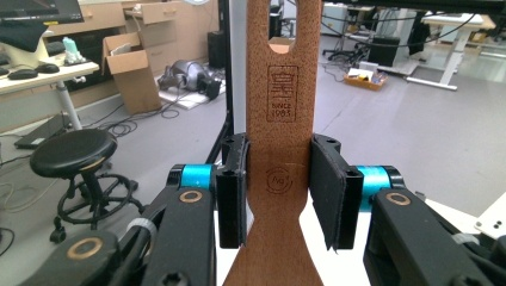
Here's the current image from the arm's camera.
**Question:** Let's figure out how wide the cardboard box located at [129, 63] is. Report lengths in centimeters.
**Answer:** 26.5 cm.

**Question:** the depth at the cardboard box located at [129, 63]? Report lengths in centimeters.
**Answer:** 188.8 cm.

